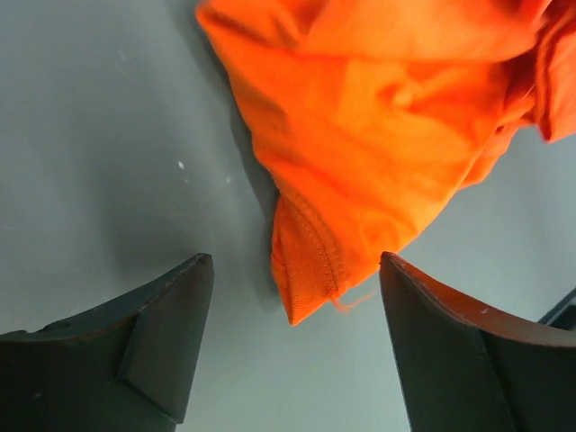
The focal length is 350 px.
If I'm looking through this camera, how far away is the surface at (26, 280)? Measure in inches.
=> 5.0
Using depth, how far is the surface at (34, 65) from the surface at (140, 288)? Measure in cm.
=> 8.7
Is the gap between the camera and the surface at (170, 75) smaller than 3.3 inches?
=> No.
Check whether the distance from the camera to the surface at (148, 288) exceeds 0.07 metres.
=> Yes.
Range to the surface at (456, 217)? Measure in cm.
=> 23.4
